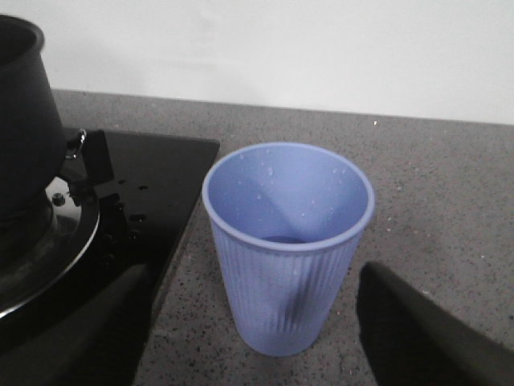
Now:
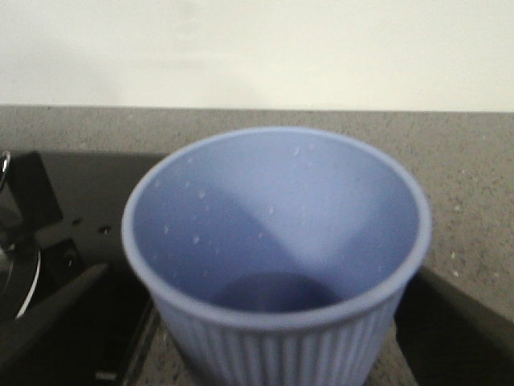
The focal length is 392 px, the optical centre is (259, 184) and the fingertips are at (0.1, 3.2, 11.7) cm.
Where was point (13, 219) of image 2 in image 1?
[77, 177]
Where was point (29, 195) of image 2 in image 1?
[93, 160]
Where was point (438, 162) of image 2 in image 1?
[392, 155]
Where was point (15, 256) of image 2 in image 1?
[82, 201]
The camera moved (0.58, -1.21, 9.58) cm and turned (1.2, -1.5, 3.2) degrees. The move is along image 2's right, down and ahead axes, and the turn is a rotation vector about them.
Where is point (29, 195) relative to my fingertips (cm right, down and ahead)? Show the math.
Same point in image 1: (93, 160)
Lens distortion: small
With the camera's turn undone = (93, 160) rotated by (-1.2, 1.5, -3.2) degrees = (104, 177)
Disparity in x = 104 − 29 = 75 px
Pixels from centre = 104 − 259 = -155 px
Depth = (focal length × move right − pixels from centre × move ahead) / disparity = (392 × 0.58 − (-155) × 9.58) / 75 = (227.36 − (-1484.9)) / 75 = 1712.26 / 75 = 22.8 cm
Right of the camera ≈ -13.2 cm
Down from the camera ≈ 0.6 cm
Offset = (right, down, depth) − fingertips = (-13.2, 0.6, 22.8) − (0.1, 3.2, 11.7) = (-13.3, -2.6, 11.1) cm
Would the fingertips close on that exact spot? no
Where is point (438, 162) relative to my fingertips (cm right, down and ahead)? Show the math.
Same point in image 1: (392, 155)
Lens distortion: small
With the camera's turn undone = (392, 155) rotated by (-1.2, 1.5, -3.2) degrees = (402, 155)
Disparity in x = 402 − 438 = -36 px
Pixels from centre = 402 − 259 = 143 px
Depth = (focal length × move right − pixels from centre × move ahead) / disparity = (392 × 0.58 − 143 × 9.58) / (-36) = (227.36 − 1369.94) / (-36) = -1142.58 / (-36) = 31.7 cm
Right of the camera ≈ 14.3 cm
Down from the camera ≈ -1.8 cm
Offset = (right, down, depth) − fingertips = (14.3, -1.8, 31.7) − (0.1, 3.2, 11.7) = (14.2, -5.0, 20.0) cm
Would the fingertips close on that exact spot? no
